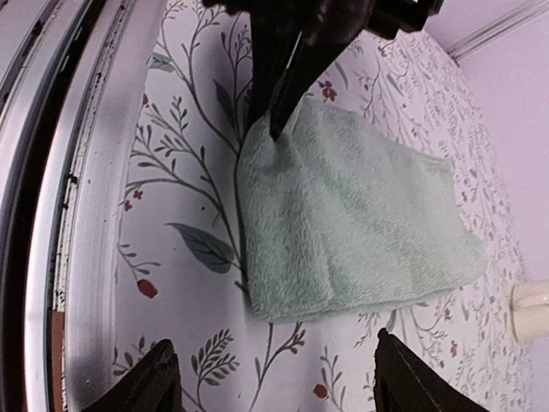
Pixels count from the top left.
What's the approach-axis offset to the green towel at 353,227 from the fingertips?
8.8 cm
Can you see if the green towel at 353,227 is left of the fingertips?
no
